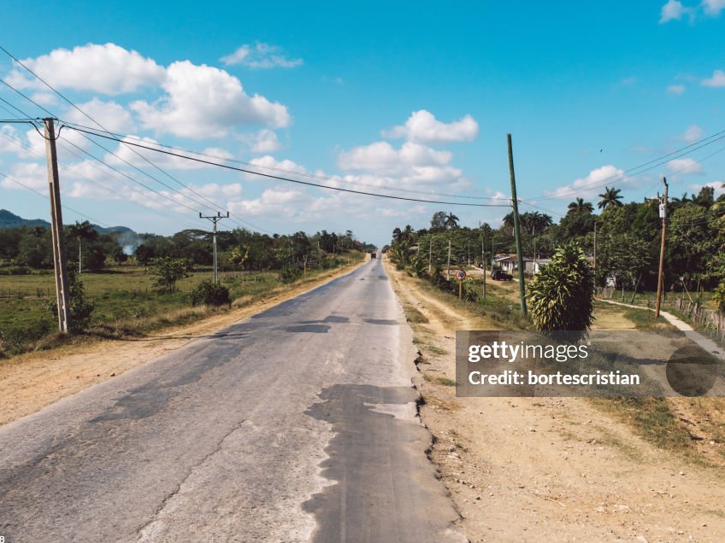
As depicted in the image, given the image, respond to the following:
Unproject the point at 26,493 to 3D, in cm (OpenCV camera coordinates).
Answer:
(-388, 257, 616)

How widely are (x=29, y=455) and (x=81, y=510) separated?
6.94 feet

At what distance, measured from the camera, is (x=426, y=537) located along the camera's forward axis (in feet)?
18.0

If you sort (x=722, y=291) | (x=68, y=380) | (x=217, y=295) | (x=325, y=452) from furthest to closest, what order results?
1. (x=722, y=291)
2. (x=217, y=295)
3. (x=68, y=380)
4. (x=325, y=452)

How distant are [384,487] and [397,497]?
0.88 ft

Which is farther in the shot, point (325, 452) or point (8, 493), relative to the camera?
point (325, 452)

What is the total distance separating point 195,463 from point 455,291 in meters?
40.4

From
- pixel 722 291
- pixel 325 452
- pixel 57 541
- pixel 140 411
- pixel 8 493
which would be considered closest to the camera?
pixel 57 541

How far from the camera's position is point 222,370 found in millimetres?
13038

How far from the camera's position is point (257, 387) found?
37.5 feet

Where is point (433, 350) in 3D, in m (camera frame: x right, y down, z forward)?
(2.34, 2.63, 17.40)

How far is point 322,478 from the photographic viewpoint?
680 centimetres

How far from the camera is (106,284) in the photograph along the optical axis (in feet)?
228

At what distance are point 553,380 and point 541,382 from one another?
0.43 m

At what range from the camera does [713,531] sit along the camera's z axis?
6.06m

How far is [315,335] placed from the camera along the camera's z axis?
1905 centimetres

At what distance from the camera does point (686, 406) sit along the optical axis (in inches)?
525

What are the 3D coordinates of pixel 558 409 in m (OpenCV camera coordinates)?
(4.32, 3.04, 11.52)

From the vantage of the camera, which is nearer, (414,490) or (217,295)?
(414,490)

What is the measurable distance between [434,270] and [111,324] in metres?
50.8

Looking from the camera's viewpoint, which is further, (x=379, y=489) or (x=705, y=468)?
(x=705, y=468)

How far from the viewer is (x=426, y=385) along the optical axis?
12.6 meters

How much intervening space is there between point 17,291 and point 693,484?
62923mm
